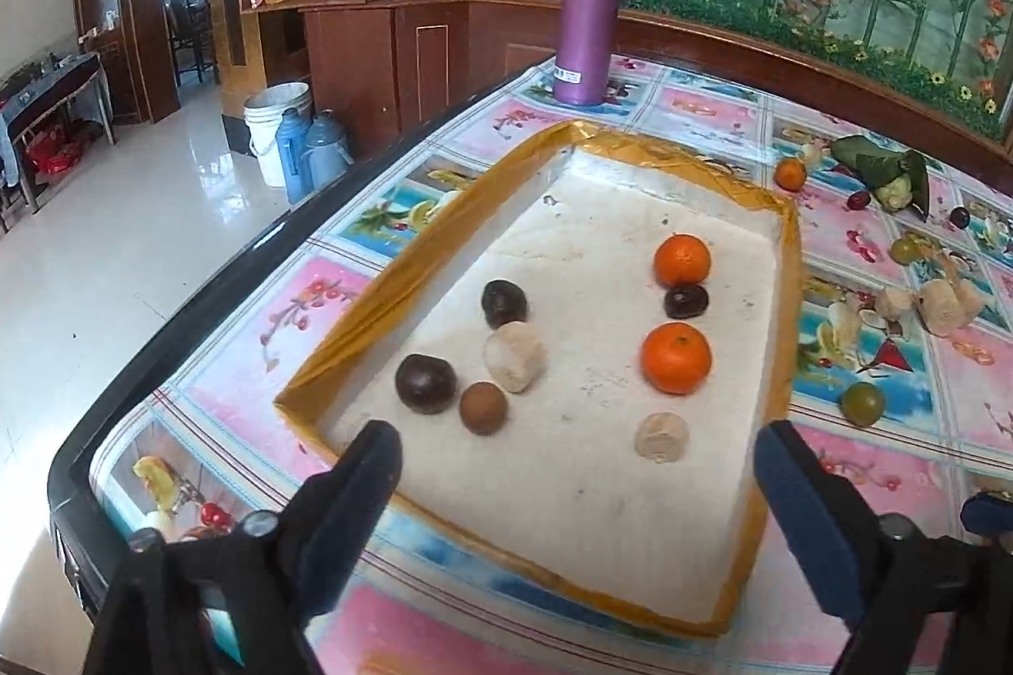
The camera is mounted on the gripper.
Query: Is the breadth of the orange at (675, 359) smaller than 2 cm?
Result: No
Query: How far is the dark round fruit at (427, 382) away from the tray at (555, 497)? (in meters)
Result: 0.073
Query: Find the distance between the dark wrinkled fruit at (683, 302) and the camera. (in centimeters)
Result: 26.1
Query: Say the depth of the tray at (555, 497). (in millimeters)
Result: 183
